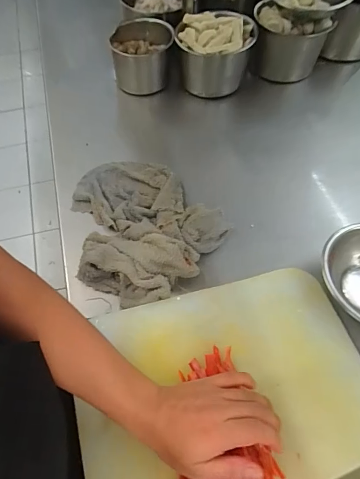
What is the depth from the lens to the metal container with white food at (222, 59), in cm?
73.1
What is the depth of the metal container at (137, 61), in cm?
74.1
